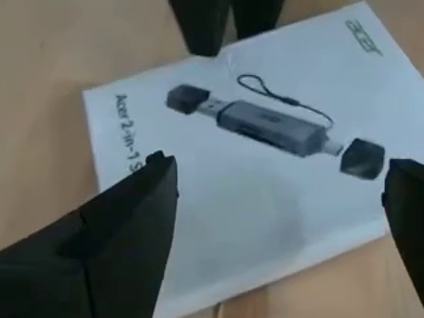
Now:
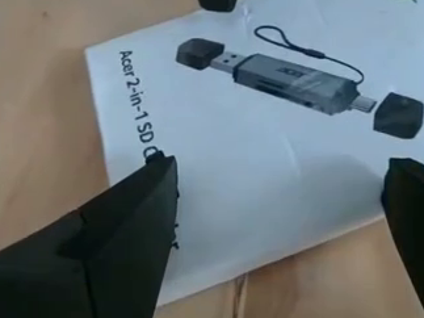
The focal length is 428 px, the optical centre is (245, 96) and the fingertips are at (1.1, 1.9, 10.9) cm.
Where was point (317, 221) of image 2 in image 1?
[287, 256]
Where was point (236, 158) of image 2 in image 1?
[216, 198]
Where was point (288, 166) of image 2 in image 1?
[262, 206]
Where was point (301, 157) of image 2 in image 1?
[275, 196]
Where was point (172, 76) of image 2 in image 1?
[162, 119]
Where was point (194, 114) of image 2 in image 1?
[180, 156]
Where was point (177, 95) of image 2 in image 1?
[166, 135]
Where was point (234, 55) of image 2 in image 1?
[218, 101]
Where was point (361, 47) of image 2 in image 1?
[331, 94]
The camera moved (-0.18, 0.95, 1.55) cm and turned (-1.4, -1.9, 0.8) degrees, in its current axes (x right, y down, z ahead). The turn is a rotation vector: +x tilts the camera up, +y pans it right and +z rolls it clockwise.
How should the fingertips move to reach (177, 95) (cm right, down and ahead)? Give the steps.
Match in image 1: (166, 135)
Lens distortion: small
With the camera's turn undone = (166, 135) rotated by (1.4, 1.9, -0.8) degrees = (181, 125)
Parallax in y = 125 - 95 = 30 px
Pixels from centre = 125 - 96 = 29 px
Depth = (focal length * move down - pixels from centre * move ahead) / parallax = (428 * 0.95 - 29 * 1.55) / 30 = (406.6 - 44.95) / 30 = 361.65 / 30 = 12.1 cm
Right of the camera = (x - centre x) * depth / focal length = (177 - 245) * 12.1 / 428 = -1.9 cm
Down from the camera = (y - centre y) * depth / focal length = (95 - 96) * 12.1 / 428 = 0.0 cm
From the fingertips = (right, down, depth) - fingertips = (-1.9, 0.0, 12.1) - (1.1, 1.9, 10.9) = (-3.0, -1.9, 1.2) cm
Between the fingers? no
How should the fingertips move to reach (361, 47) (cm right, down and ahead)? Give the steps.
Match in image 1: (331, 94)
Lens distortion: small
With the camera's turn undone = (331, 94) rotated by (1.4, 1.9, -0.8) degrees = (346, 82)
Parallax in y = 82 - 47 = 35 px
Pixels from centre = 82 - 96 = -14 px
Depth = (focal length * move down - pixels from centre * move ahead) / parallax = (428 * 0.95 - (-14) * 1.55) / 35 = (406.6 - (-21.7)) / 35 = 428.3 / 35 = 12.2 cm
Right of the camera = (x - centre x) * depth / focal length = (361 - 245) * 12.2 / 428 = 3.3 cm
Down from the camera = (y - centre y) * depth / focal length = (47 - 96) * 12.2 / 428 = -1.4 cm
From the fingertips = (right, down, depth) - fingertips = (3.3, -1.4, 12.2) - (1.1, 1.9, 10.9) = (2.2, -3.3, 1.3) cm
Between the fingers? no
